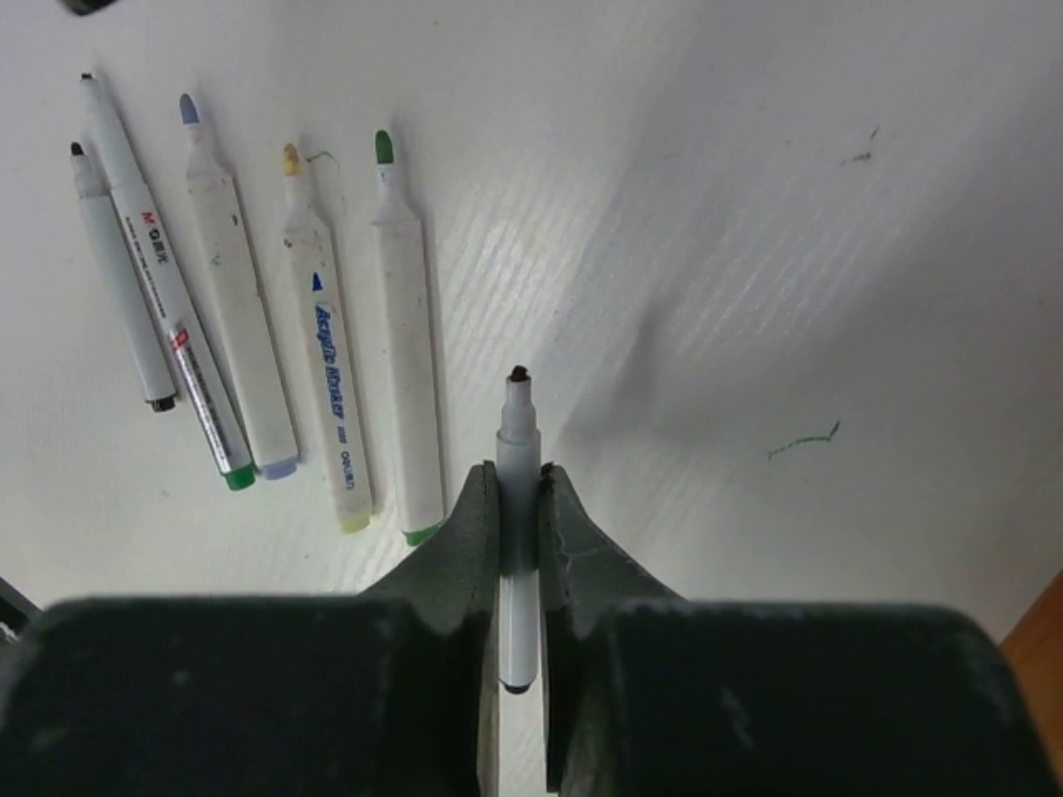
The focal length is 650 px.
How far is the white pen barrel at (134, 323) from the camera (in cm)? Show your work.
Physical size ≈ 6.6 cm
Endpoints: (92, 198), (161, 399)
Apparent size = √((161 − 92)² + (399 − 198)²) = 213 px
Depth = focal length × physical size / apparent size = 650 × 6.6 / 213 = 20.1 cm
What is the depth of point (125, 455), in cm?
25.3
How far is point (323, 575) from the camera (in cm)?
22.9
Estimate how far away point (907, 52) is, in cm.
10.8
